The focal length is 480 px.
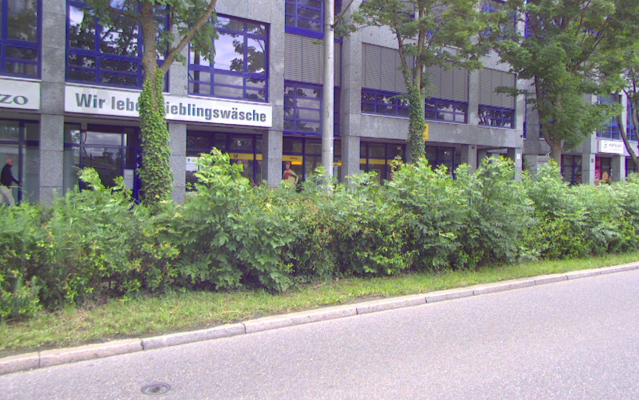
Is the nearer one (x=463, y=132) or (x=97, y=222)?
(x=97, y=222)

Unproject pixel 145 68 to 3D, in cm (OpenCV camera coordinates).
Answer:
(-391, -282, 1031)

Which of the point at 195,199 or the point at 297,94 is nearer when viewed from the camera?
the point at 195,199

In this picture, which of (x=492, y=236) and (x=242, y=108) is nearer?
(x=492, y=236)

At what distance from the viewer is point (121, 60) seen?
45.6ft

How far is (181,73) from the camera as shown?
15000 mm

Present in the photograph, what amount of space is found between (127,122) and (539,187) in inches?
519

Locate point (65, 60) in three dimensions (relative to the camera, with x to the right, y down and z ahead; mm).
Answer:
(-7361, -3870, 13016)

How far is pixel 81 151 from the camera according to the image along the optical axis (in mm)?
15693

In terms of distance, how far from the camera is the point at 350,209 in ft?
22.6

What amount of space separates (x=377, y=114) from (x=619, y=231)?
1081 cm

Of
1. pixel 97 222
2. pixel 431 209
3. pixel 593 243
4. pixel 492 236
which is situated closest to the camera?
pixel 97 222

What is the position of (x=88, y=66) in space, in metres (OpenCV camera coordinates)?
(-6.82, -3.78, 13.37)

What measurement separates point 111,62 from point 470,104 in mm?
16891

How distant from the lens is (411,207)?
311 inches

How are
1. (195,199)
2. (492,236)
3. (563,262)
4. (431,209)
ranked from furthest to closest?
(563,262) → (492,236) → (431,209) → (195,199)

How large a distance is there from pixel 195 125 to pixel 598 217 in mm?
12927

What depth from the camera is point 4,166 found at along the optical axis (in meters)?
14.5

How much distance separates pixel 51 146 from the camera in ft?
42.1

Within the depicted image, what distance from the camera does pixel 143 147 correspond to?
1046 centimetres

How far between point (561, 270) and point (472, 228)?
1.73 metres

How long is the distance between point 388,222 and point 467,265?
78.9 inches

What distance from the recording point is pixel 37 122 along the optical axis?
12.5m
